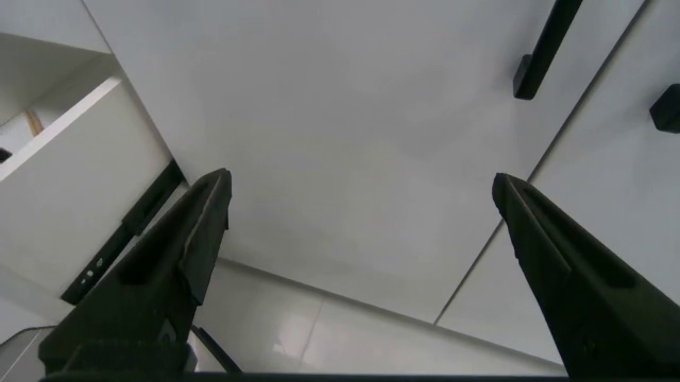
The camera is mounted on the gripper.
### what is distance of the spot at pixel column 429, row 364 to the camera
I need it in centimetres.
roughly 59.9 cm

### What distance separates the black handle at column 547, row 48 from the camera? I need it in centimetres.
roughly 18.9 cm

### What distance is the spot at pixel column 362, row 293 from the camera at? I need it in centimetres.
roughly 56.5 cm

### please estimate depth for the spot at pixel column 435, row 228
I need it in centimetres.
roughly 37.3 cm

### Tell me if the spot at pixel column 26, row 135 is nearer to the camera than 100 cm.
yes

### What depth does the camera see the spot at pixel column 50, row 142 at? I need it in centimetres.
roughly 32.3 cm

### If I'm looking through this camera, how far away is the spot at pixel column 170, row 165? I need it in centimetres.
roughly 48.7 cm

### What's the camera depth reading for the spot at pixel column 79, row 150? I need it in centimetres.
roughly 35.2 cm

